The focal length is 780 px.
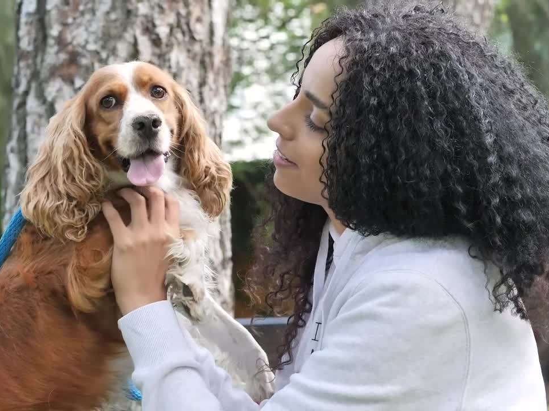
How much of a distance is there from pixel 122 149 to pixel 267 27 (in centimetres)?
1109

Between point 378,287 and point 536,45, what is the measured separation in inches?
298

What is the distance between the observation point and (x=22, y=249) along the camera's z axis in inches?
92.6

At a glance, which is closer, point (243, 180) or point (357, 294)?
point (357, 294)

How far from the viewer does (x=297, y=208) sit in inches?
97.1

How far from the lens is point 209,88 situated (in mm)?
3006

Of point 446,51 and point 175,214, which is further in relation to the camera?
point 175,214

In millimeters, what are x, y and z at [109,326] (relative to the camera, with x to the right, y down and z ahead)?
(-496, 365, 2334)

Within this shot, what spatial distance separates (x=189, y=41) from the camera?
290 centimetres

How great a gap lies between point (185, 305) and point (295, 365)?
0.47 metres

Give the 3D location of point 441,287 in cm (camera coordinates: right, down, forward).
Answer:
(34, 17, 161)

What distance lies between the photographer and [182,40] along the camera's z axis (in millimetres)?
2881

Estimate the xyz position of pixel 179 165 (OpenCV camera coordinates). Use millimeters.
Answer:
(-332, -140, 2709)

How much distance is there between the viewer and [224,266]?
3.16 meters

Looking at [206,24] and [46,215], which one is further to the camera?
[206,24]

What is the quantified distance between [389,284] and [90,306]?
101 centimetres

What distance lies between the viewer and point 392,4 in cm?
198

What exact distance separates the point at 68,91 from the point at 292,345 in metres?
1.22

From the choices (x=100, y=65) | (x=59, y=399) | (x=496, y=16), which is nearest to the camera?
(x=59, y=399)

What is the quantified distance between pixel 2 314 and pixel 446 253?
1271mm

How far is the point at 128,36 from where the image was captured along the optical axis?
2789mm

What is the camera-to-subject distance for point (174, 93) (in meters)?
2.68

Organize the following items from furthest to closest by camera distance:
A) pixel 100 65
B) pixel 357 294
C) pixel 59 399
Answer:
pixel 100 65
pixel 59 399
pixel 357 294
